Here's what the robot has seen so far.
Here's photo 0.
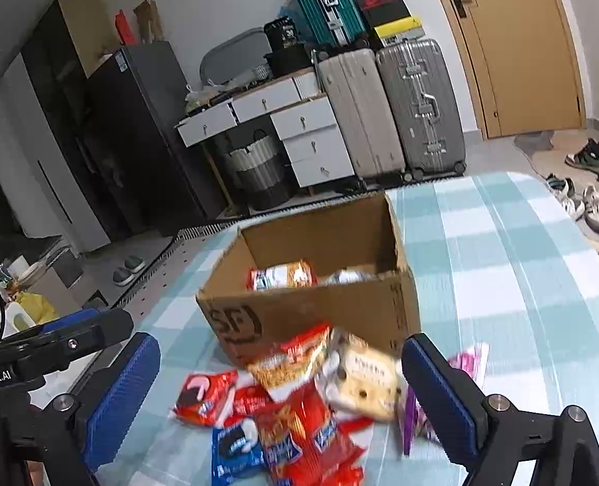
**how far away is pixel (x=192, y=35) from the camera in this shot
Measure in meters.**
It's 1.77 m away.

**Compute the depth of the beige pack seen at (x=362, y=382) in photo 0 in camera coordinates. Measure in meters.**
Estimated at 0.22 m.

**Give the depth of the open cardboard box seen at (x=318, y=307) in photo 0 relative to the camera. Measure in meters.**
Roughly 0.25 m.

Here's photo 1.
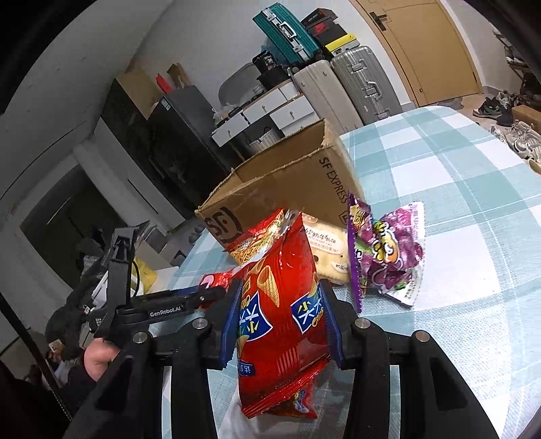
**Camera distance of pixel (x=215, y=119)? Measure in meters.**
The depth is 1.76 m.

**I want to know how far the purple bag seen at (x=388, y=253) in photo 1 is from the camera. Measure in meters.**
Depth: 0.12 m.

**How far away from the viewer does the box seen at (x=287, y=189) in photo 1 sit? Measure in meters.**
0.20 m.

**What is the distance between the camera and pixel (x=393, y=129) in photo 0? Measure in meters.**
It's roughly 1.51 m from the lens.

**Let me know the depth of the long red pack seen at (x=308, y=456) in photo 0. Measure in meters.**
Maybe 0.17 m.

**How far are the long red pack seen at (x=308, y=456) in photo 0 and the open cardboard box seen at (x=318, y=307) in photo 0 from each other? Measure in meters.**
Just about 0.12 m.

